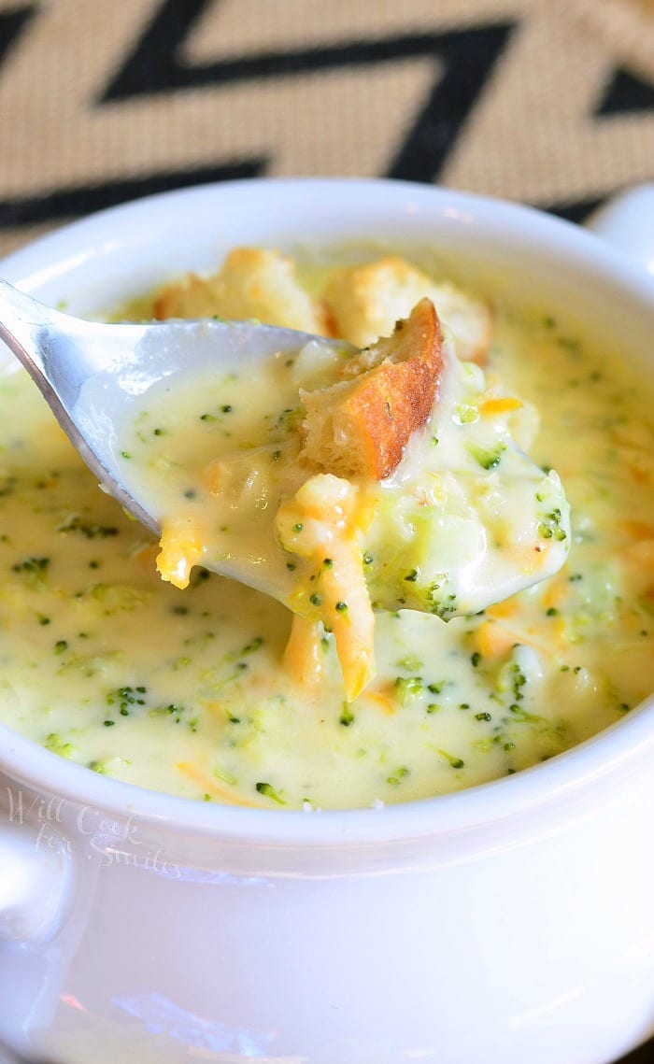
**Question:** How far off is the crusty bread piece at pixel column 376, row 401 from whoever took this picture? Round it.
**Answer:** 10 inches

